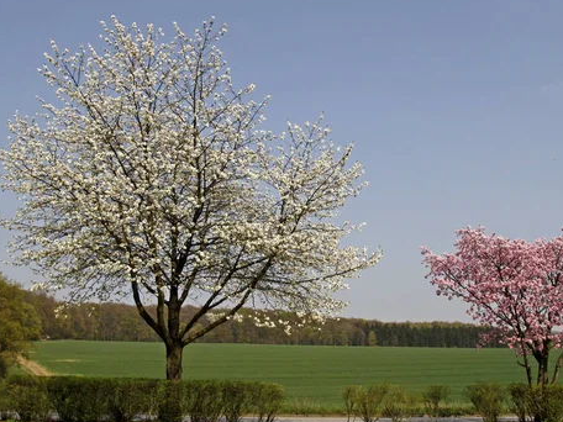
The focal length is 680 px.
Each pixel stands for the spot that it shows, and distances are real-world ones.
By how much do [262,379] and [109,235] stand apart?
37252 mm

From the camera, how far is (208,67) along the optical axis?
22.3 m

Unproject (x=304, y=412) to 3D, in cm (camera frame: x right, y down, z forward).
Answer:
(84, 745, 2501)

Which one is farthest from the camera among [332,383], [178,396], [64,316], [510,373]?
[510,373]

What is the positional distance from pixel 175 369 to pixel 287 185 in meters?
6.79

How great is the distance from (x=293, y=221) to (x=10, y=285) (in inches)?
1372

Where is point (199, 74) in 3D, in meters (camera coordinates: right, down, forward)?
(-2.64, -4.40, 22.28)

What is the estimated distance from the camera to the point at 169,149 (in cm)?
2164

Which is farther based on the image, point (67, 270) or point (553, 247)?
point (553, 247)

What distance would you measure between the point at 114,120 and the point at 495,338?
51.3 feet

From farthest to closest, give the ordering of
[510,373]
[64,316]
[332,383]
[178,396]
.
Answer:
1. [510,373]
2. [332,383]
3. [64,316]
4. [178,396]

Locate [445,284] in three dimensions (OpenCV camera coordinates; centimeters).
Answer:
(608, 273, 2512)

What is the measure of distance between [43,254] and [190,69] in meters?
7.38

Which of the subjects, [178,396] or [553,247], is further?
[553,247]

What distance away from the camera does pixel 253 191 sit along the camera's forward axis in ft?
72.2

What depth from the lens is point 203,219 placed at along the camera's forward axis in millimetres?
21751

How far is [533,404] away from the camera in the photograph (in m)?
21.2

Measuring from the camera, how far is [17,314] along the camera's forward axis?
49552mm

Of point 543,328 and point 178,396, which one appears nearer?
point 178,396

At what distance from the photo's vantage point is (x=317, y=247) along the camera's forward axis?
71.7ft

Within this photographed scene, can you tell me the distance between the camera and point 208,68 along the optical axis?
22.3 metres

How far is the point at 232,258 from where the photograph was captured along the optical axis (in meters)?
21.8

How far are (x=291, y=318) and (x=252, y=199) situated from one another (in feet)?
13.8
